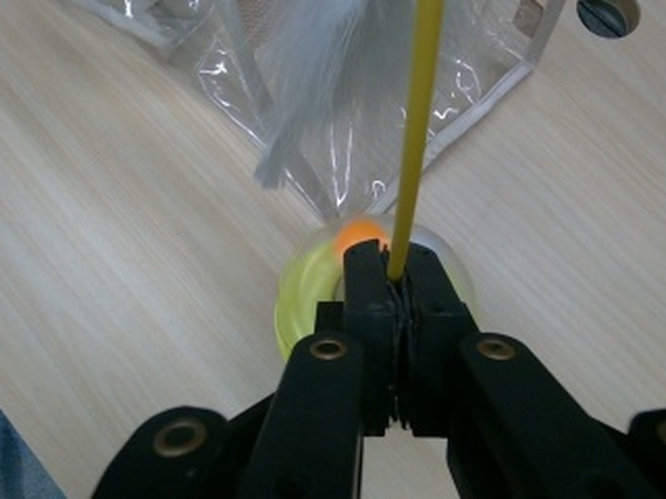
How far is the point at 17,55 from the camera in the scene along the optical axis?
1.126 feet

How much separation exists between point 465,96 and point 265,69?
5.82 inches

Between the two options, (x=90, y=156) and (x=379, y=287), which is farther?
(x=90, y=156)

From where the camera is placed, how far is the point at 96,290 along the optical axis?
30.7 cm

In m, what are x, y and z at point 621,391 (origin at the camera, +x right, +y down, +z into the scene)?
(0.189, 0.093, 0.288)

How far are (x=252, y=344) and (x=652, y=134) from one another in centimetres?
32.2

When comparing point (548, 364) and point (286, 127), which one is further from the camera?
point (286, 127)

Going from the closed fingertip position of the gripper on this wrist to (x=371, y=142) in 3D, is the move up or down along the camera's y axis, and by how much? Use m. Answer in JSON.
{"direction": "up", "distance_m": 0.082}

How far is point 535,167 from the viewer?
31.8 centimetres

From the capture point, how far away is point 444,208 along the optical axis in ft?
1.028

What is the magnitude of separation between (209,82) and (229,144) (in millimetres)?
52

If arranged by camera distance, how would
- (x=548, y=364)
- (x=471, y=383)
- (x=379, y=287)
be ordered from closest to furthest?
(x=471, y=383), (x=379, y=287), (x=548, y=364)

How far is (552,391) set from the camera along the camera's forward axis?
0.061 m

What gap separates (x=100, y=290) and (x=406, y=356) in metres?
0.281

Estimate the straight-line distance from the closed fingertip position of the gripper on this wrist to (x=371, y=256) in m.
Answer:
0.006

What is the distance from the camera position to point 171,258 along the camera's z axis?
31.0 centimetres

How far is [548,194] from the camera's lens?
0.314m

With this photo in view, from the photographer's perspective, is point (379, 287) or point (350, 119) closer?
point (379, 287)

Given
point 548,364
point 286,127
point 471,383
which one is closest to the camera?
point 471,383

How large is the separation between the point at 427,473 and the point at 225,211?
21.7 centimetres

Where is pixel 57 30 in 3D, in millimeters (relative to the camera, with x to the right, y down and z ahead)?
(-210, -168, 349)

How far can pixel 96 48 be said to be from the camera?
342mm

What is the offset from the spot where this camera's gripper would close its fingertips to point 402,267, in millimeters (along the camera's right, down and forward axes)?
(3, -3, -12)

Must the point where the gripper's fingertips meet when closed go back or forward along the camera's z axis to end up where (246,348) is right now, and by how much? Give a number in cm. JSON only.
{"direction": "forward", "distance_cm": 18.6}

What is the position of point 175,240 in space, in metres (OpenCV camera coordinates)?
(-0.107, -0.006, 0.313)

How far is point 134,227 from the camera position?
1.033 feet

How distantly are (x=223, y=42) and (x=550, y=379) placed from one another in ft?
1.135
